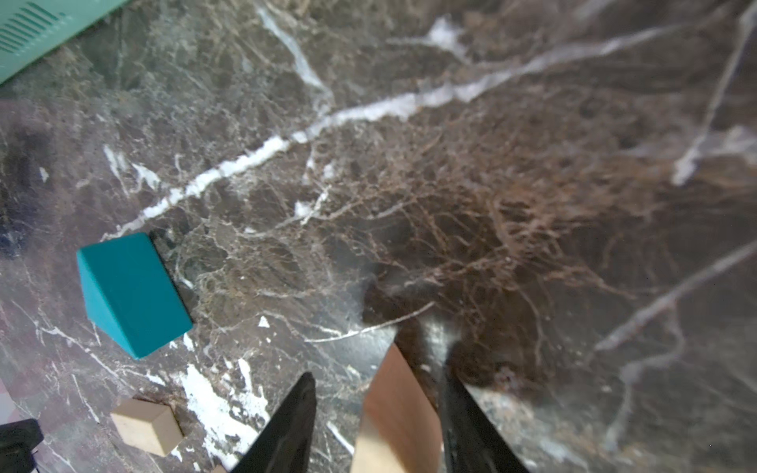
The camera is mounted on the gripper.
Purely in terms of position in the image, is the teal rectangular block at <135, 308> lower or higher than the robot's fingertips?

higher

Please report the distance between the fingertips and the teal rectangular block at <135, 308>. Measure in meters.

0.128

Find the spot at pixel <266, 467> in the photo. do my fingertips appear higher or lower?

higher

